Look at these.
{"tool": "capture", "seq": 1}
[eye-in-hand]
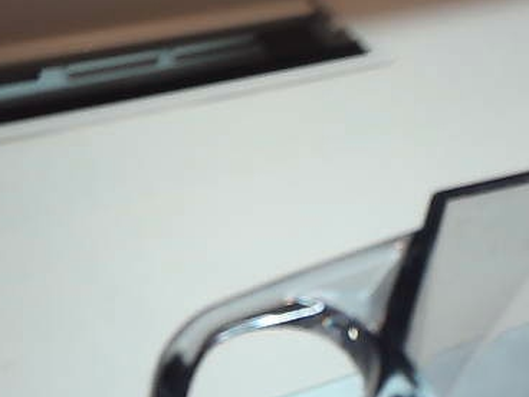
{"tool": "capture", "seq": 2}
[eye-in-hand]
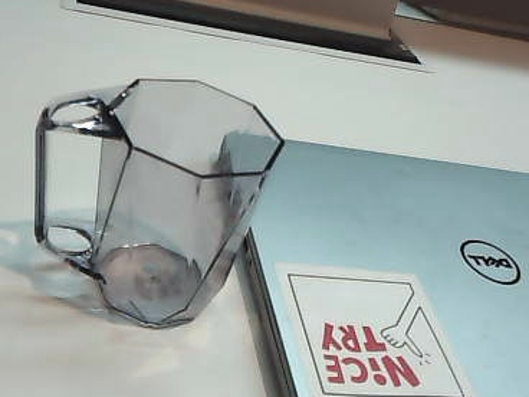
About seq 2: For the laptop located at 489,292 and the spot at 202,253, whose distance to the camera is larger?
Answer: The laptop located at 489,292.
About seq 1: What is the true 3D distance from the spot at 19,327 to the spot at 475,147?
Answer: 0.263m.
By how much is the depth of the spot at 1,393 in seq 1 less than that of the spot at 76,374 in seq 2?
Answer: 0.040m.
